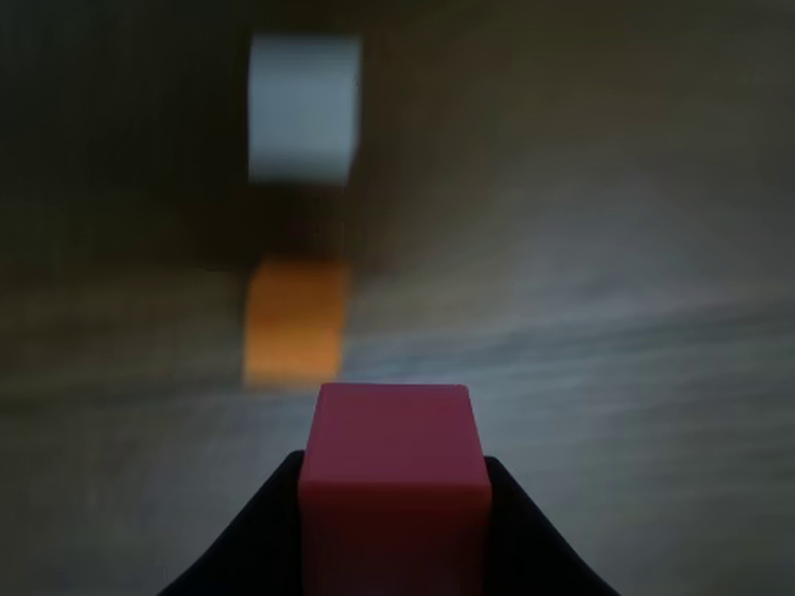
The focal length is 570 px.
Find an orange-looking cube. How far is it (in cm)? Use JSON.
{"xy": [297, 320], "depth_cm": 15.6}
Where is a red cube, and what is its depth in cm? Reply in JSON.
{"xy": [390, 469], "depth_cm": 8.4}
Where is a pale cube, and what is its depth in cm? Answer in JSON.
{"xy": [305, 106], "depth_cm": 16.2}
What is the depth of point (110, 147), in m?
0.16
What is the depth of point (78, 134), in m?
0.16
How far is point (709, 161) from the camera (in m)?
0.17
